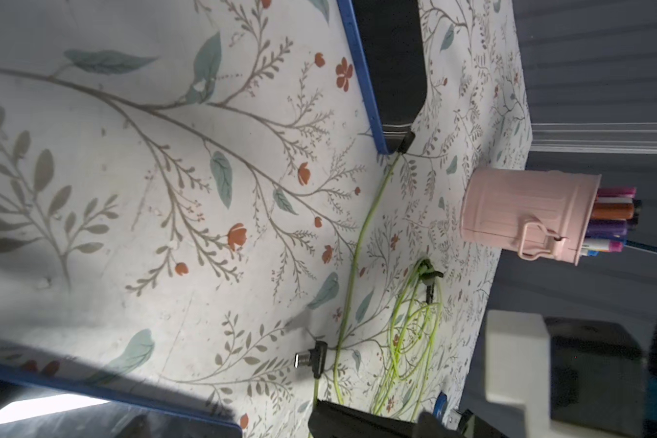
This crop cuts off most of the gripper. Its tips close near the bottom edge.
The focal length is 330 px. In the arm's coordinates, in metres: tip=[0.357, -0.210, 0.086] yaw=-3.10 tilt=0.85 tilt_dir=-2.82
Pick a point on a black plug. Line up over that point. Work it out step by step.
Black plug: at (407, 140)
Going straight down, the gripper lands at: (163, 342)
Gap right in the picture ≈ 0.197 m
Gap up in the picture ≈ 0.079 m
Picture right, in the arm's axes = (cos(yaw), sin(yaw)) = (cos(-3.10), sin(-3.10)) = (-0.999, -0.042)
Picture up, in the arm's axes = (-sin(yaw), cos(yaw)) = (0.042, -0.999)
Move = gap right × picture right + gap up × picture up = 0.197 × (-0.999, -0.042) + 0.079 × (0.042, -0.999) = (-0.193, -0.087) m
New position = tip + move = (0.357, -0.210) + (-0.193, -0.087) = (0.164, -0.297) m
Length of the move = √((-0.193)² + (-0.087)²) = 0.212 m
Already lined up (within 0.02 m)? 0.212 ≥ 0.02, so no
